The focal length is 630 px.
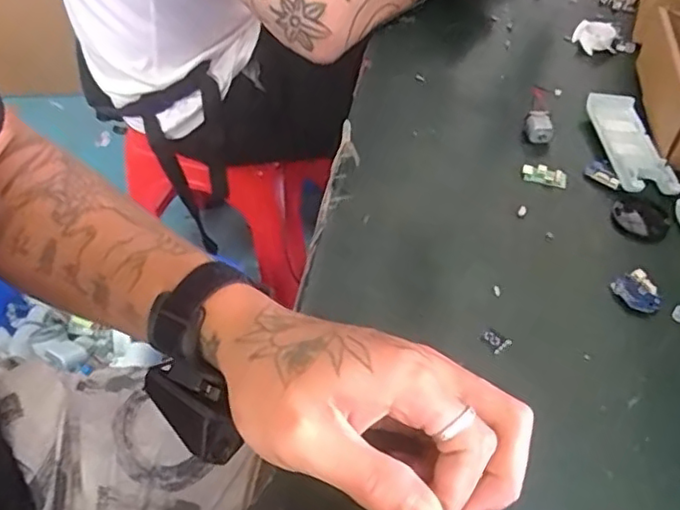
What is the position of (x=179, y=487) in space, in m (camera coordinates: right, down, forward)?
(-0.123, 0.178, 0.491)

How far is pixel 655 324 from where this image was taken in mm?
377

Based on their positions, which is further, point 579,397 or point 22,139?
point 22,139

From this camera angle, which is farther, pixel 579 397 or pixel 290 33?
pixel 290 33

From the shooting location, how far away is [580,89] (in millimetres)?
502

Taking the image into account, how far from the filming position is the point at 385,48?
0.557 m

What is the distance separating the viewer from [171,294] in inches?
12.91

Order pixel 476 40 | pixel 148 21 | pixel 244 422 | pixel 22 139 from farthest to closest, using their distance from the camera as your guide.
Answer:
1. pixel 148 21
2. pixel 476 40
3. pixel 22 139
4. pixel 244 422

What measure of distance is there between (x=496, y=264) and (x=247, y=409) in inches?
7.93

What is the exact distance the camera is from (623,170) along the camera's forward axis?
1.463 feet

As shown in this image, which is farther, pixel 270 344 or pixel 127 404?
pixel 127 404

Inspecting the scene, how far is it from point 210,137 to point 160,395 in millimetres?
561

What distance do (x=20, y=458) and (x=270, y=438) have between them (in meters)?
0.281

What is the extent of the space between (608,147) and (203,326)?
32.6 cm

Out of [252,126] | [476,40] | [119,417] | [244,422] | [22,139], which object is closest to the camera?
[244,422]

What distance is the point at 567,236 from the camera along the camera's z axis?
16.62 inches

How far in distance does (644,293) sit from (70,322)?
102.7 centimetres

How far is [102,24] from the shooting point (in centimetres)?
74.4

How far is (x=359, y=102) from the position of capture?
507 millimetres

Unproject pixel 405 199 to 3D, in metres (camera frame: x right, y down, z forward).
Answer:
(0.047, -0.039, 0.448)

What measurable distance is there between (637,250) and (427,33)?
0.286 m

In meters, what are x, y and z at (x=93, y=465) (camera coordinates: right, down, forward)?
(-0.188, 0.161, 0.491)

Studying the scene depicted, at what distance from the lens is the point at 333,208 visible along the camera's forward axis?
17.24 inches
